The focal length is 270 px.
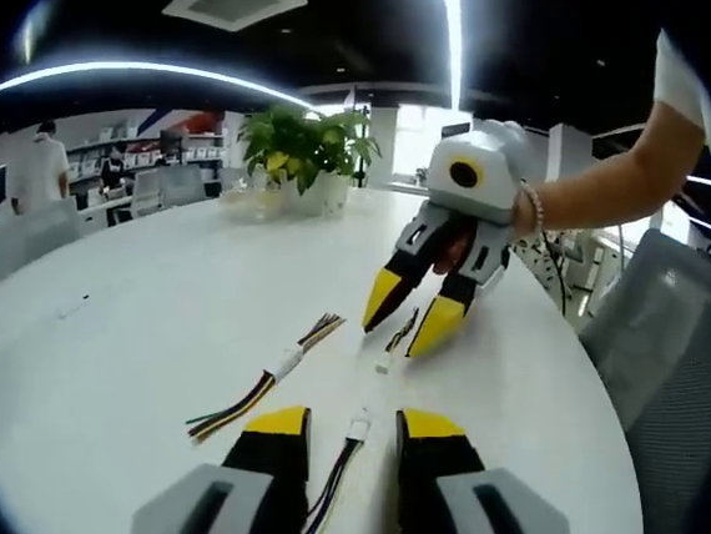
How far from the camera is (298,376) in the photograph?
16.3cm

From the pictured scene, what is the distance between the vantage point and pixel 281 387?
151 millimetres

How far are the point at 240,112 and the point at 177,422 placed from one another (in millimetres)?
7242

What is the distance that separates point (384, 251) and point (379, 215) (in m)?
0.373

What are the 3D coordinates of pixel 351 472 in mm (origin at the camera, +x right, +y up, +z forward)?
(-2, -99, 100)

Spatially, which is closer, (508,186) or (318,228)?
(508,186)

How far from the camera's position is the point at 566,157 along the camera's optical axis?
327.2 cm

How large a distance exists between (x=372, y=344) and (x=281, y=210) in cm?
55.4

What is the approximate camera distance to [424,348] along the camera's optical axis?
0.548 ft

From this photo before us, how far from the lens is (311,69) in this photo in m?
3.779

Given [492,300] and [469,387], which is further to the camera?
[492,300]

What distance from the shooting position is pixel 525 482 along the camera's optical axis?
83mm

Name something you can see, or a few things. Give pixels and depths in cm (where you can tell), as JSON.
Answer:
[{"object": "white table", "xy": [124, 352]}, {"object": "longer multicoloured cable", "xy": [267, 379]}, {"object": "white connector", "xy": [359, 424], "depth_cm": 12.9}]

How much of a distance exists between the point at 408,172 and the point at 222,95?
4525mm

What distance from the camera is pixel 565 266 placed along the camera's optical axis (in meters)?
2.583

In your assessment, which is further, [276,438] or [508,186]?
[508,186]

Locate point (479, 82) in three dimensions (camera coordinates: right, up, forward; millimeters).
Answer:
(2062, 3168, 3287)

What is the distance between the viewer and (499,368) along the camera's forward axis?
178 mm
